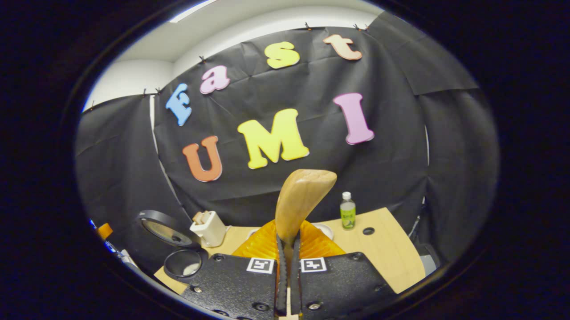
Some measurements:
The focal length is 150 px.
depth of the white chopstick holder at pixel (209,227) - 56.6 centimeters
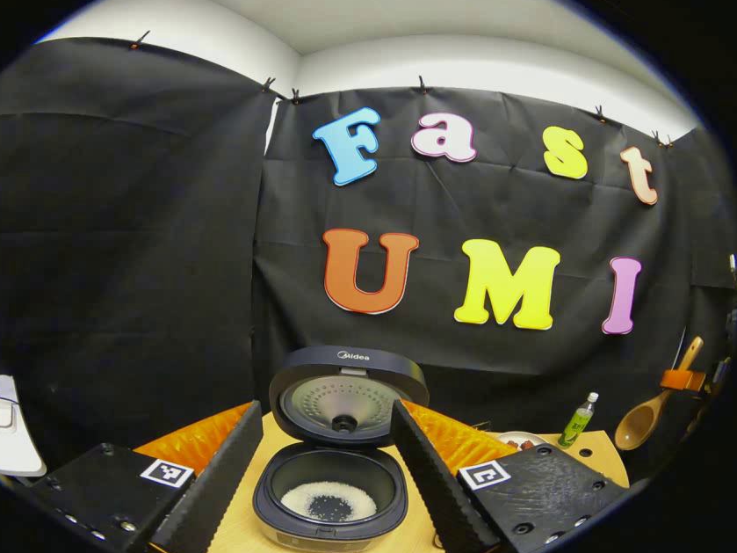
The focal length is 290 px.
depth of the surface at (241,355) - 90.9 centimeters
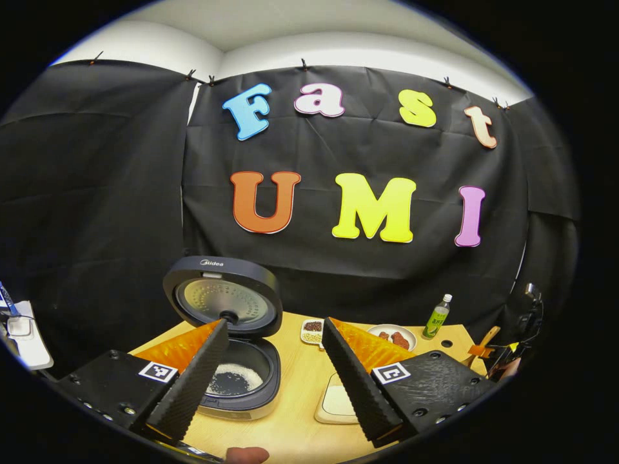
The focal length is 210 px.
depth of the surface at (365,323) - 84.5 centimeters
